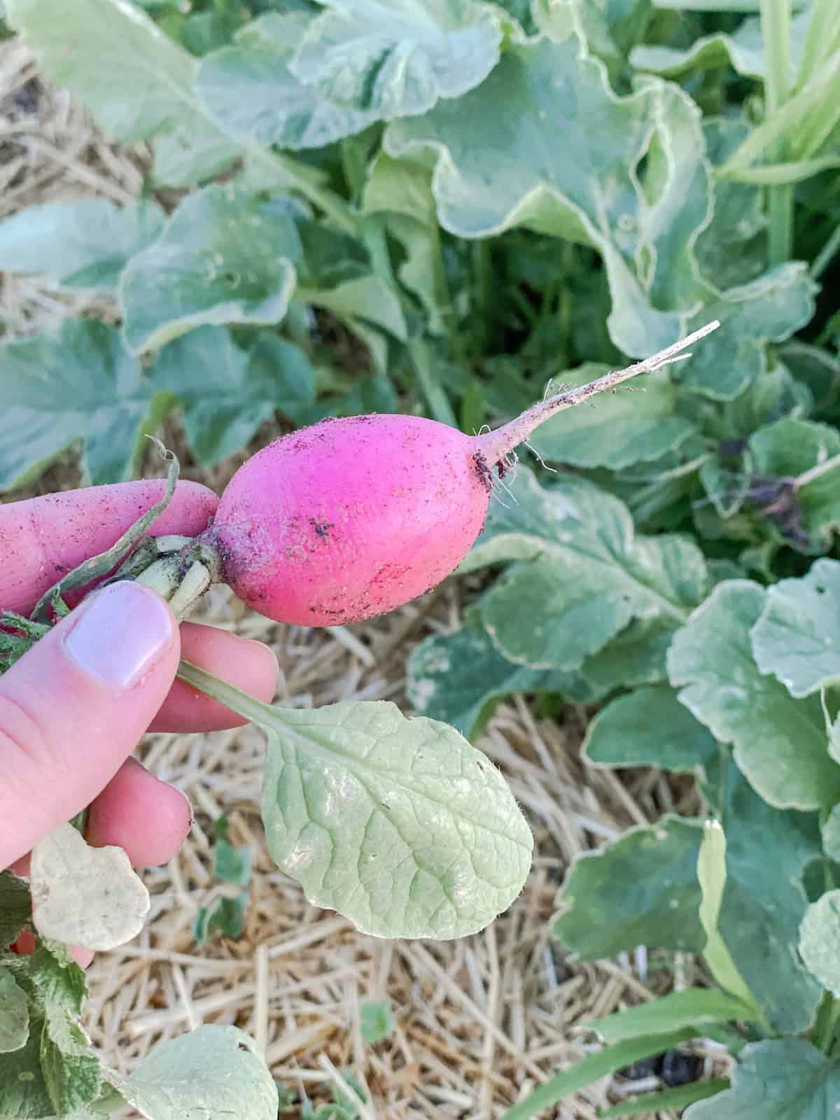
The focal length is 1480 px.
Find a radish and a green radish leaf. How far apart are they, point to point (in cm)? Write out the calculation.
Radish: pixel (369, 507), depth ~ 22.3 cm
Green radish leaf: pixel (384, 817), depth ~ 22.1 cm
Offset across the image ~ 4.6 cm
Depth offset = 22.3 - 22.1 = 0.2 cm
Distance = sqrt(offset across the image**2 + depth offset**2) = sqrt(4.6**2 + 0.2**2) = 4.6 cm
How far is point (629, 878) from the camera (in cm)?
29.3
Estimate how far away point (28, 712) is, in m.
0.201
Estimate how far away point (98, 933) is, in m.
0.199
